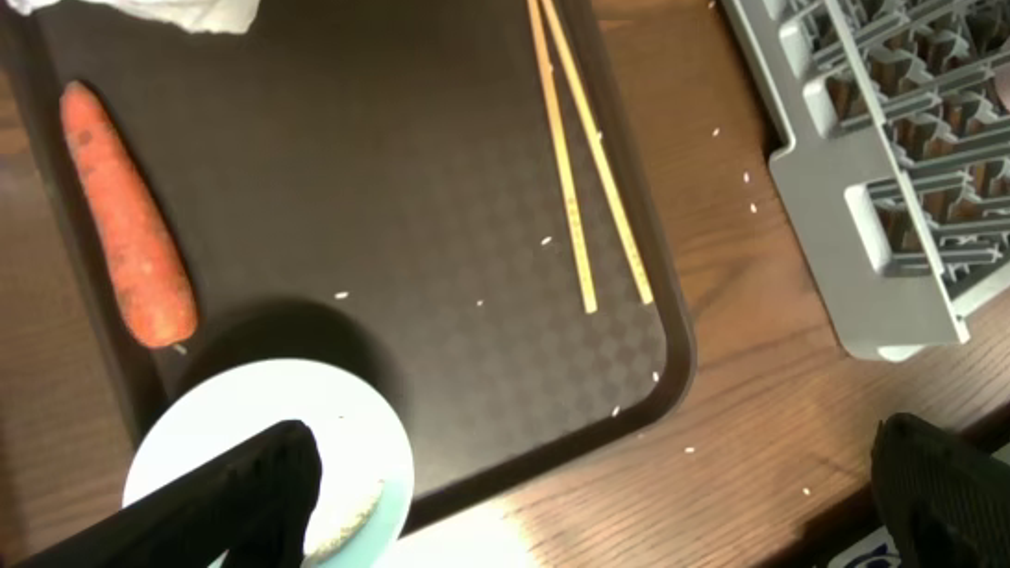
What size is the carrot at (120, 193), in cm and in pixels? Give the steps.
Real size ≈ 13.3 cm
Edge pixels: (85, 88), (170, 344)
Size in the image = √((170 − 85)² + (344 − 88)²) = 270 px
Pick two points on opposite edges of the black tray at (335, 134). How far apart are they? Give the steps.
Real size ≈ 30.5 cm
Edge pixels: (89, 306), (628, 139)
Size in the image = √((628 − 89)² + (306 − 139)²) = 564 px
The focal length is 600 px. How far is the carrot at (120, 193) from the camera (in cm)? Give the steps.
Depth = focal length × real size ÷ size in the image = 600 × 13.3 ÷ 270 = 29.6 cm
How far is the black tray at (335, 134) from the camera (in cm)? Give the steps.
Depth = focal length × real size ÷ size in the image = 600 × 30.5 ÷ 564 = 32.4 cm
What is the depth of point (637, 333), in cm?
38.9
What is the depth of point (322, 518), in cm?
31.1
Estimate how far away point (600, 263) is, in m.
0.384
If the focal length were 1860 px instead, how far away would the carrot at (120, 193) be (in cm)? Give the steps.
Depth = focal length × real size ÷ size in the image = 1860 × 13.3 ÷ 270 = 91.6 cm
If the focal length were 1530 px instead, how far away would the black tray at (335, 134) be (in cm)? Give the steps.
Depth = focal length × real size ÷ size in the image = 1530 × 30.5 ÷ 564 = 82.7 cm
